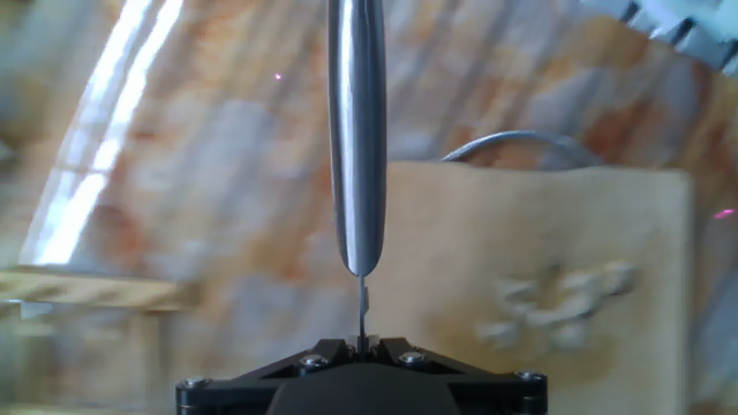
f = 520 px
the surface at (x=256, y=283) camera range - 0.410 meters
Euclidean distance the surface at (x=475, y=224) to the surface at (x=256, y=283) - 0.176 meters
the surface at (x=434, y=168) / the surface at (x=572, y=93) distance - 0.118 meters
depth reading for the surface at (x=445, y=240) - 0.384 meters
